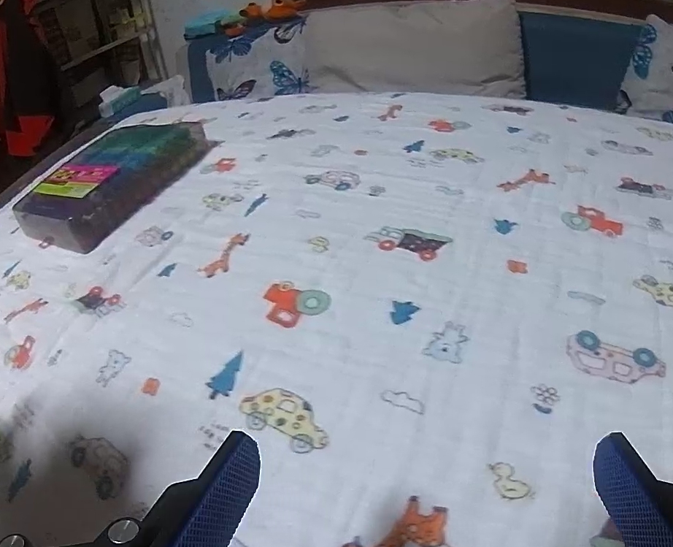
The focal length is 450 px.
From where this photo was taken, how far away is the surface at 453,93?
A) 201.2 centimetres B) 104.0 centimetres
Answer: B) 104.0 centimetres
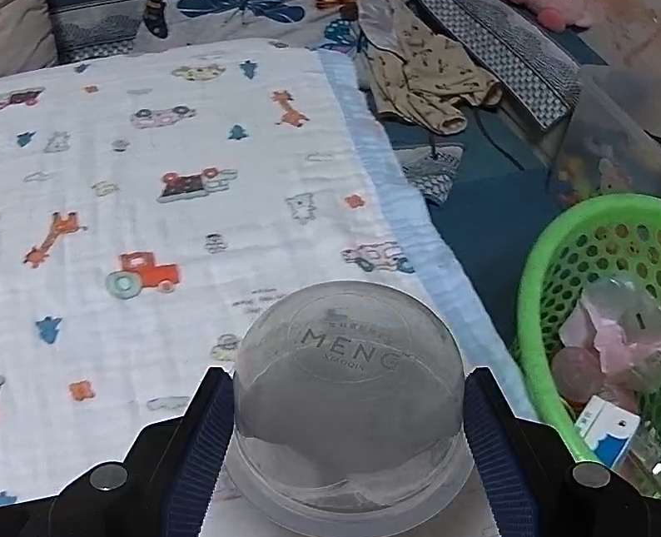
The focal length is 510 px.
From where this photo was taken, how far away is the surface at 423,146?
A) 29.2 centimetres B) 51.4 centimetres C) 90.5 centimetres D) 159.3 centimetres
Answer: C) 90.5 centimetres
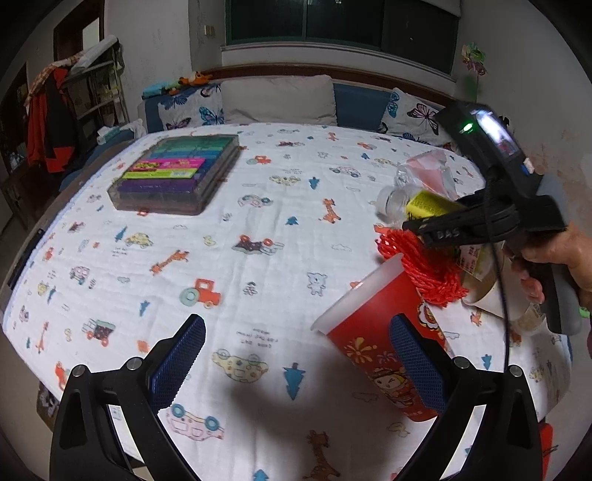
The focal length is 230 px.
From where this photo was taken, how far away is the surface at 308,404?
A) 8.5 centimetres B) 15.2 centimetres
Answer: B) 15.2 centimetres
